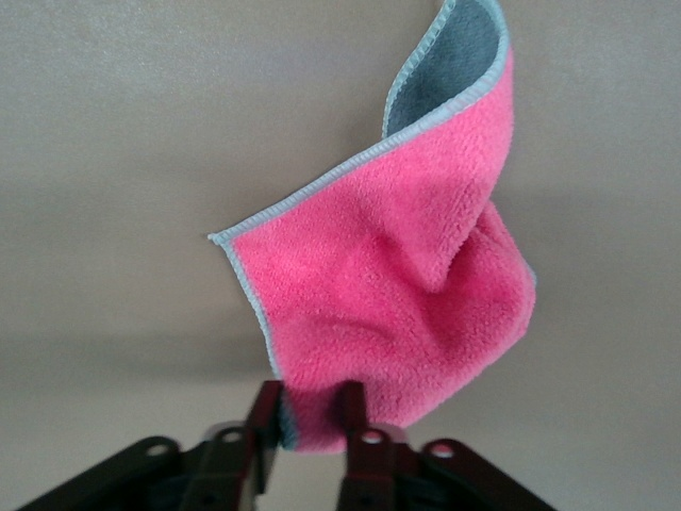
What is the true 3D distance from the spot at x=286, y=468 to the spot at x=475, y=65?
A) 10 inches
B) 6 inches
A
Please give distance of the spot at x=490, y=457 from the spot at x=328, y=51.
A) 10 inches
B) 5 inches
A
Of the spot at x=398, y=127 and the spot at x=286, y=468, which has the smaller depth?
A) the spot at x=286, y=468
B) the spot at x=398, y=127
B
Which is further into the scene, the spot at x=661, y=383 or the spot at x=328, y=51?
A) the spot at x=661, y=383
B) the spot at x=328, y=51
A
